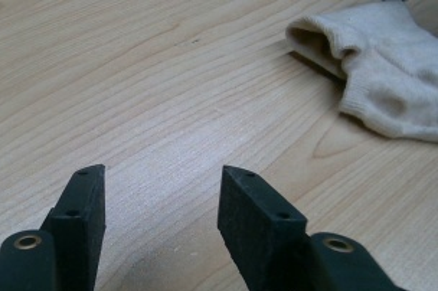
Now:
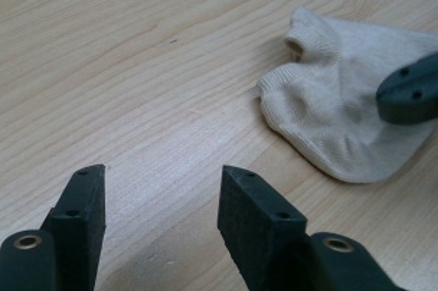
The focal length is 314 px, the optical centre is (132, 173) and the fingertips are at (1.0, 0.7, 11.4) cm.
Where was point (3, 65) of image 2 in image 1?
[29, 58]
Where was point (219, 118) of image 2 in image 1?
[241, 117]
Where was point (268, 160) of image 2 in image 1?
[289, 159]
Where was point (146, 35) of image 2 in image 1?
[168, 34]
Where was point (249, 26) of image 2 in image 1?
[271, 28]
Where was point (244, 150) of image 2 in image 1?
[265, 148]
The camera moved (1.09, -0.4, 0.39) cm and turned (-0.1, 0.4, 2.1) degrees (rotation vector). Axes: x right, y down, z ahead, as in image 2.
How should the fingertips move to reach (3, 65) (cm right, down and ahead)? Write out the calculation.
In image 1: (29, 58)
Lens distortion: small
With the camera's turn undone = (29, 58) rotated by (0.1, -0.4, -2.1) degrees = (22, 61)
Parallax in x = 22 - 3 = 19 px
Pixels from centre = 22 - 132 = -110 px
Depth = (focal length × move right - pixels from centre × move ahead) / parallax = (314 × 1.09 - (-110) × 0.39) / 19 = (342.26 - (-42.9)) / 19 = 385.16 / 19 = 20.3 cm
Right of the camera = (x - centre x) × depth / focal length = (3 - 132) × 20.3 / 314 = -8.3 cm
Down from the camera = (y - centre y) × depth / focal length = (65 - 173) × 20.3 / 314 = -7.0 cm
Offset = (right, down, depth) - fingertips = (-8.3, -7.0, 20.3) - (1.0, 0.7, 11.4) = (-9.3, -7.7, 8.9) cm
Between the fingers? no
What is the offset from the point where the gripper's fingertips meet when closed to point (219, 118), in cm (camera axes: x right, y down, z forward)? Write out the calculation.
In image 1: (241, 117)
Lens distortion: small
With the camera's turn undone = (241, 117) rotated by (0.1, -0.4, -2.1) degrees = (236, 113)
Parallax in x = 236 - 219 = 17 px
Pixels from centre = 236 - 132 = 104 px
Depth = (focal length × move right - pixels from centre × move ahead) / parallax = (314 × 1.09 - 104 × 0.39) / 17 = (342.26 - 40.56) / 17 = 301.7 / 17 = 17.7 cm
Right of the camera = (x - centre x) × depth / focal length = (219 - 132) × 17.7 / 314 = 4.9 cm
Down from the camera = (y - centre y) × depth / focal length = (118 - 173) × 17.7 / 314 = -3.1 cm
Offset = (right, down, depth) - fingertips = (4.9, -3.1, 17.7) - (1.0, 0.7, 11.4) = (3.9, -3.8, 6.3) cm
Between the fingers? no
